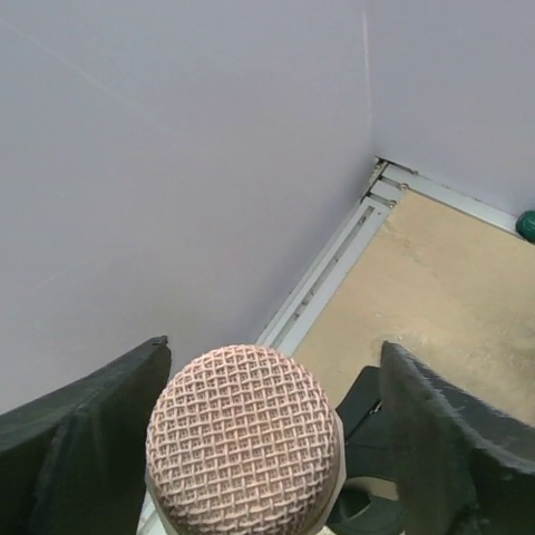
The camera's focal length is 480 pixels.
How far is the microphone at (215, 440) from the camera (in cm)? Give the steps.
Physical size: about 3.9 cm
Edge pixels: (147, 440), (343, 440)
Size in pixels = 343 - 147 = 196 px
Depth = focal length * physical size / size in pixels = 480 * 3.9 / 196 = 9.6 cm
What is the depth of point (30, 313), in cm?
30.9
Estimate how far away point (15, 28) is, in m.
0.224
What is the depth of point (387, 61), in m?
0.493
